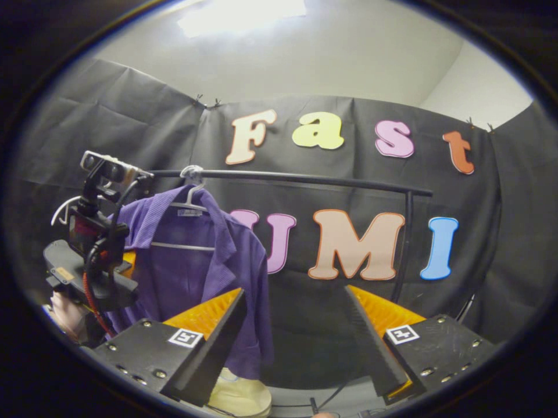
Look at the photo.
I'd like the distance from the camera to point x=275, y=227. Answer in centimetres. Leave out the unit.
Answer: 79.5
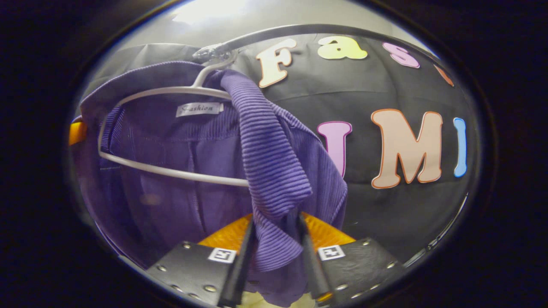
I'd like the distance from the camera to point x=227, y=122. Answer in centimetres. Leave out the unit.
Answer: 13.1
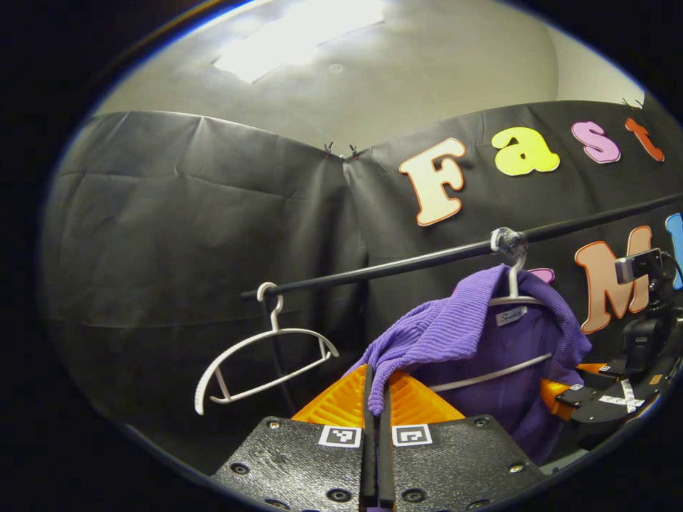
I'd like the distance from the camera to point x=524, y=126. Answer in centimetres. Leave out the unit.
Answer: 47.7
